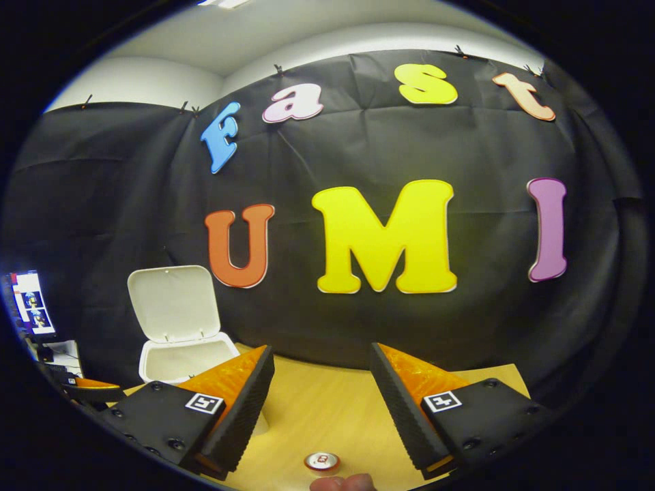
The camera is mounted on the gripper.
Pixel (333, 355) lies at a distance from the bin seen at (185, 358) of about 17 inches.
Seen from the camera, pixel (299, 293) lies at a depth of 23 inches.
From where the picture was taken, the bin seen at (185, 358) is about 14 inches away.
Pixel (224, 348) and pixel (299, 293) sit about 11 inches from each other.
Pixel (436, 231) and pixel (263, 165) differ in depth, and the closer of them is pixel (436, 231).
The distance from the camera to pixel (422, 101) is 18 inches.
